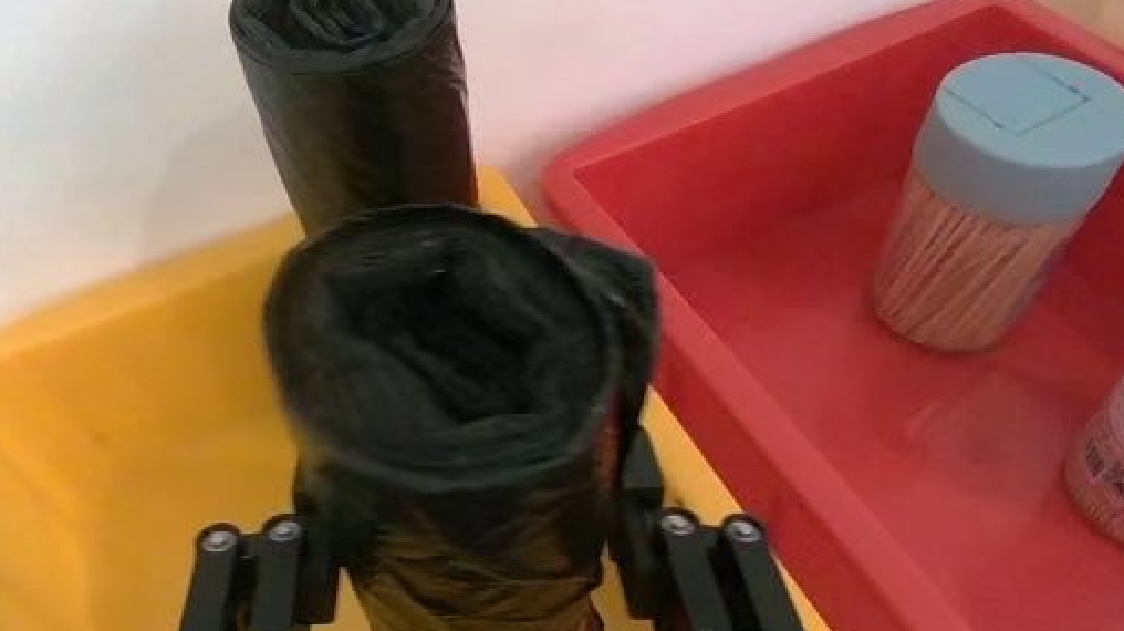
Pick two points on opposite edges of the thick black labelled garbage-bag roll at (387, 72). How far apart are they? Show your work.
Physical span ≈ 4.0 cm
Opposite edges: (254, 96), (461, 60)
Span in the image = √((461 − 254)² + (96 − 60)²) = 210 px
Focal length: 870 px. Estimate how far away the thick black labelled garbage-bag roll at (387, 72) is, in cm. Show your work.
Distance from the camera = focal length × physical span ÷ span in the image = 870 × 4.0 ÷ 210 = 16.6 cm
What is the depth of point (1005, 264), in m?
0.259
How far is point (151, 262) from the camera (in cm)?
26.9
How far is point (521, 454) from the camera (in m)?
0.108
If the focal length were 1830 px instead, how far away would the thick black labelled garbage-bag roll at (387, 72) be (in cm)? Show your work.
Distance from the camera = focal length × physical span ÷ span in the image = 1830 × 4.0 ÷ 210 = 34.9 cm
